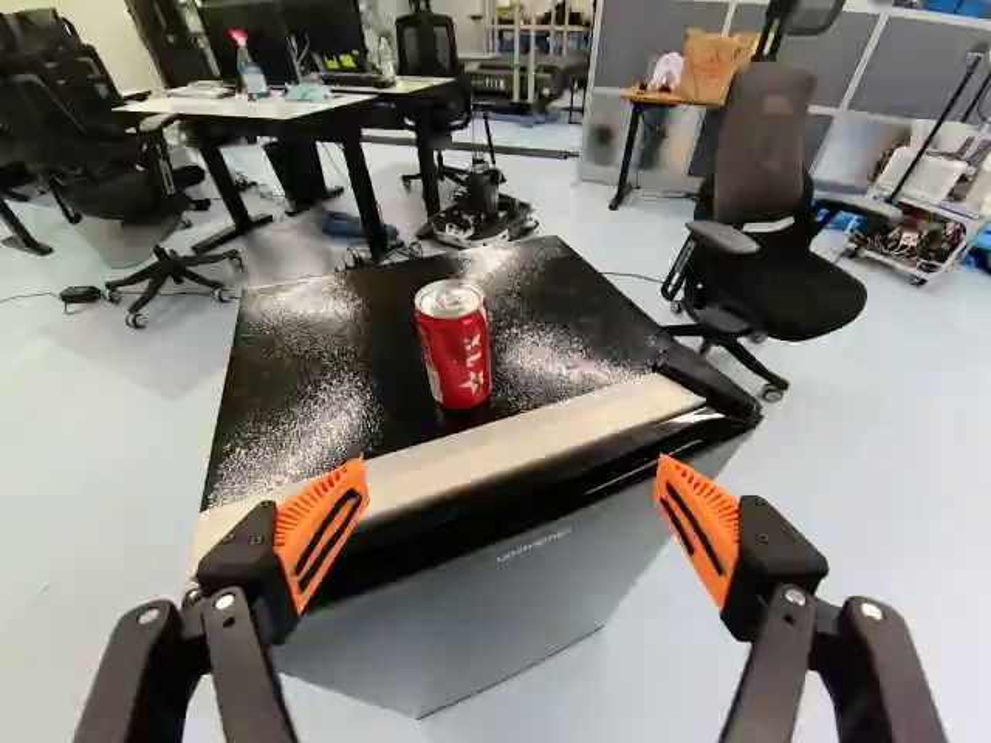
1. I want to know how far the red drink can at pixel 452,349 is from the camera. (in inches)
11.4 in.
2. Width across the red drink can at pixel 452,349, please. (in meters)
0.055 m.
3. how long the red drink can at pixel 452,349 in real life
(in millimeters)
113 mm.
